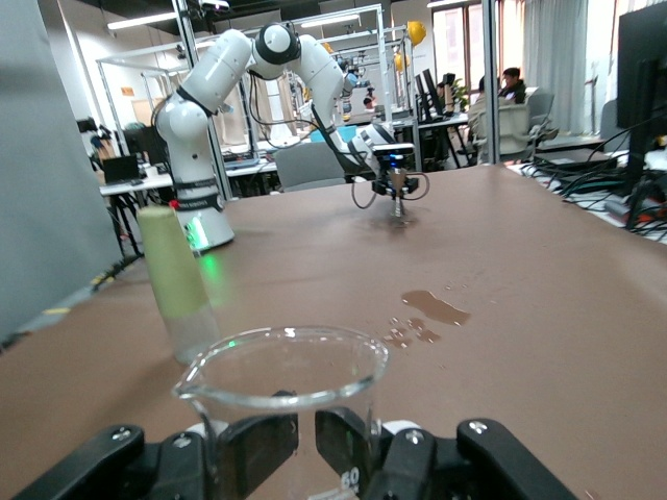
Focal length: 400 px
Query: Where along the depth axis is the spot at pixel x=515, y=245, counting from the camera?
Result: 85.0 cm
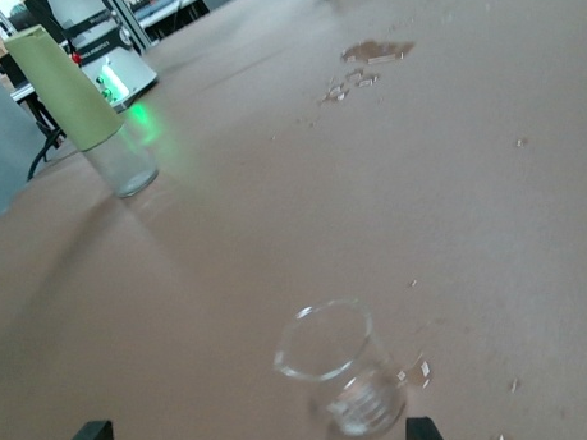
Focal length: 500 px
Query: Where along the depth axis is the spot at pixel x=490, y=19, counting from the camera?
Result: 59.3 cm
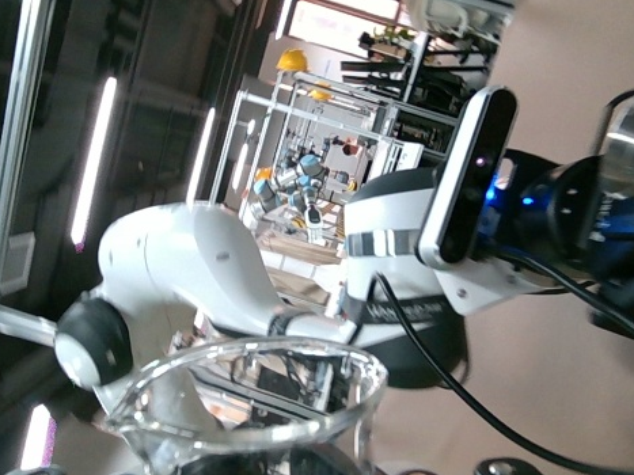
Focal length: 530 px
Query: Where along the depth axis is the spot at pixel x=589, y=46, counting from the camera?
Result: 73.6 cm
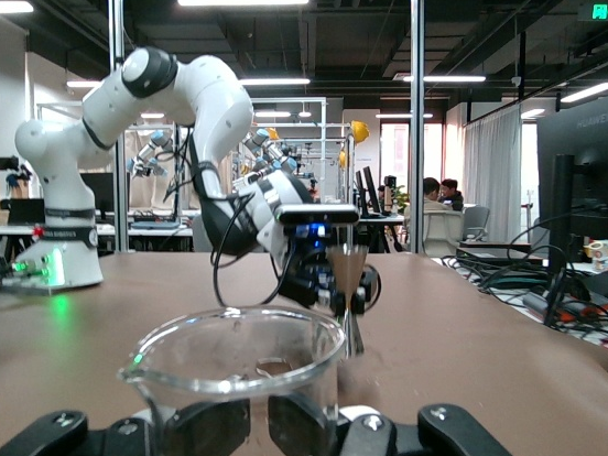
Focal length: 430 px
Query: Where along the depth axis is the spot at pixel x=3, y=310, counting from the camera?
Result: 81.7 cm
